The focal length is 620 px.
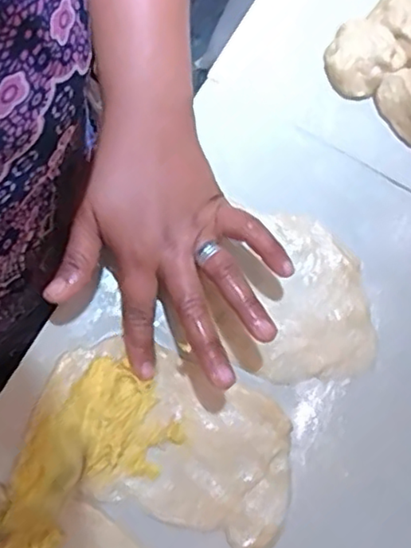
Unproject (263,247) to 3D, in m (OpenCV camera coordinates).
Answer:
(0.034, -0.016, 0.372)

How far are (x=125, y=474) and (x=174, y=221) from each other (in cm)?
15.6

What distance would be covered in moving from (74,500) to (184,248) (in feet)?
0.534

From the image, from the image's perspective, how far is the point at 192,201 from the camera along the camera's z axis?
0.372 meters

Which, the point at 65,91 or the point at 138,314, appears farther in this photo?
the point at 138,314

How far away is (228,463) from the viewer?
15.34 inches

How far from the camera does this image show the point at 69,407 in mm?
380

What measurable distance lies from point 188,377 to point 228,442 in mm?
47

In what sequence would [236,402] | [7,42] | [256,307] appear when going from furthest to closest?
[236,402], [256,307], [7,42]

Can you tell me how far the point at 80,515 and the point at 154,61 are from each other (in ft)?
0.894

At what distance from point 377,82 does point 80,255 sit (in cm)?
24.0

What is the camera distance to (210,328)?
357 millimetres

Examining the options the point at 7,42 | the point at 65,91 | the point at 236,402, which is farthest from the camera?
the point at 236,402

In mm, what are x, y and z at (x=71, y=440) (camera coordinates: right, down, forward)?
(-80, 99, 373)

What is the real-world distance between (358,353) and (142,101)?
208 millimetres

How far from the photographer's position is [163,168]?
364mm

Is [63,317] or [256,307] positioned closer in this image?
[256,307]

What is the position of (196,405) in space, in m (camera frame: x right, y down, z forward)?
(-0.006, 0.082, 0.395)

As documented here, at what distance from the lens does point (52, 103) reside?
0.264 m

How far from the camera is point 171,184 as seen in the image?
0.366m

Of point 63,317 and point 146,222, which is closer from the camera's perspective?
point 146,222

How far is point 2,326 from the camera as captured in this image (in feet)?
1.432

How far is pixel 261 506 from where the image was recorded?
15.10 inches
